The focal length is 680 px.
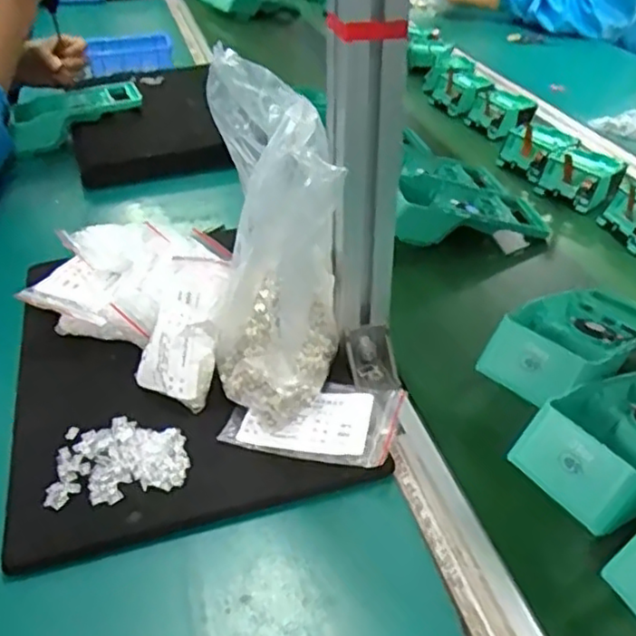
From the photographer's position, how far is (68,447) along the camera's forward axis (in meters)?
0.476

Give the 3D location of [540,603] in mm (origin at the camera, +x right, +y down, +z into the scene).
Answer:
(136, 174, 413)

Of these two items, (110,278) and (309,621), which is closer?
(309,621)

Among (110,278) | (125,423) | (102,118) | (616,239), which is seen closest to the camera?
(125,423)

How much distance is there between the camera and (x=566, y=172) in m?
0.777

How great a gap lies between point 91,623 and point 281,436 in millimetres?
166

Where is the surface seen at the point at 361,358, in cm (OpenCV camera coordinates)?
(3.5, 3.2, 54.4)

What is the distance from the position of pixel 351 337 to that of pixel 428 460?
11.6 cm

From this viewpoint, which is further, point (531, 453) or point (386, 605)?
point (531, 453)

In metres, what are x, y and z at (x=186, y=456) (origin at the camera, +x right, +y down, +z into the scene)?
(-0.091, 0.096, 0.469)

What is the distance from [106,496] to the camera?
0.445 meters

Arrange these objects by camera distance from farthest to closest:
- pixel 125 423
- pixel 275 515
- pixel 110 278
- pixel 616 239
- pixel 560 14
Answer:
pixel 560 14, pixel 616 239, pixel 110 278, pixel 125 423, pixel 275 515

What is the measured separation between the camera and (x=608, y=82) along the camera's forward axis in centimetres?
116.6

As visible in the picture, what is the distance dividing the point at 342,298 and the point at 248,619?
0.238 m

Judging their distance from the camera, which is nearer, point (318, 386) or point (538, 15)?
point (318, 386)

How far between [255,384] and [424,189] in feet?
1.117

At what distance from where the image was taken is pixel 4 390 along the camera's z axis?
1.853ft

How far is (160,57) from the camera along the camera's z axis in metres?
1.250

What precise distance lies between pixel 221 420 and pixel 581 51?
1120 millimetres

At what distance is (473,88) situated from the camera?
3.290 feet

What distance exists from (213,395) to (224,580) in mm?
148

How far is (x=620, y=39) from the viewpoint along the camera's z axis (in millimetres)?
1430

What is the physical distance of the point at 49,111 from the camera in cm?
99.8
